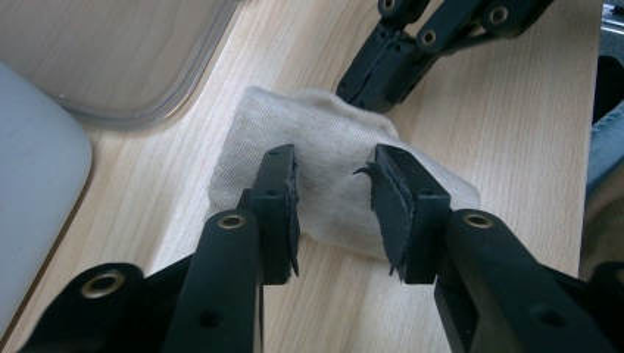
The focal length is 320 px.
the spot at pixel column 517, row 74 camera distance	16.6 cm
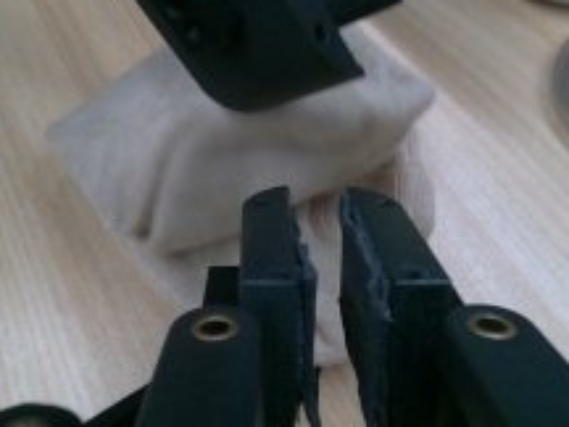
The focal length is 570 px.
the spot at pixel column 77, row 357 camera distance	14.2 cm
